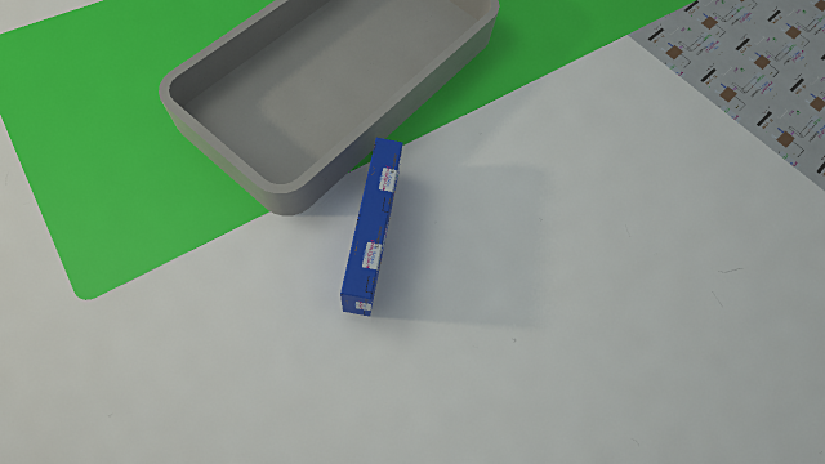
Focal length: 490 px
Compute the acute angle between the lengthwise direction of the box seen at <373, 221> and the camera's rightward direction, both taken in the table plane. 81°
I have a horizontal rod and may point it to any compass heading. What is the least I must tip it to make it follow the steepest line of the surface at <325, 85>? 0°
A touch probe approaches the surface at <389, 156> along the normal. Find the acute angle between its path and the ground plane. 90°
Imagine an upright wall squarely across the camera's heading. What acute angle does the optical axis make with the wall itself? 24°
